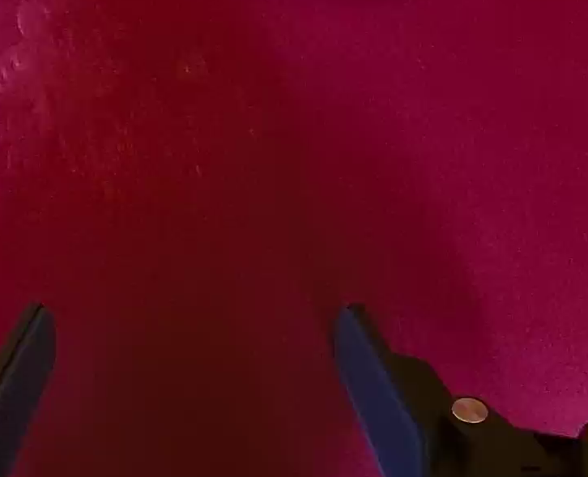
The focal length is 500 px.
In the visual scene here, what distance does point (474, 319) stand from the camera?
0.116m

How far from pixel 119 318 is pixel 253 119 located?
71 mm

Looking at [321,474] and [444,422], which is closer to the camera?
[444,422]

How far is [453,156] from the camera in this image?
0.137 meters

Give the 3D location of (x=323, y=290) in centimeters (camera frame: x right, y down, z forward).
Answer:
(0.7, 1.3, 12.4)

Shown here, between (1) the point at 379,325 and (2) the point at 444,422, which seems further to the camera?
(1) the point at 379,325

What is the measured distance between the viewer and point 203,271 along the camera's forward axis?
0.421 ft

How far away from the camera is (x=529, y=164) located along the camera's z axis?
13.3 centimetres

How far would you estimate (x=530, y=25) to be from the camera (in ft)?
0.515

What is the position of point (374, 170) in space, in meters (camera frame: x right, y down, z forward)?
(0.023, -0.018, 0.137)

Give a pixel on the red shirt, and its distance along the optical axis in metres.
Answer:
(278, 146), 0.143 metres

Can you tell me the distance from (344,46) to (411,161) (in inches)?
1.97

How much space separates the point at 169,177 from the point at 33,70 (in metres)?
0.084

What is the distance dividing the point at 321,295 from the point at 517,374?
53mm

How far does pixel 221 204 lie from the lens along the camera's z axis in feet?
0.448

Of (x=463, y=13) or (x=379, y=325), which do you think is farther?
(x=463, y=13)

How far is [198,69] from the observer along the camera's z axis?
0.161 meters

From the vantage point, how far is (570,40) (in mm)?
153
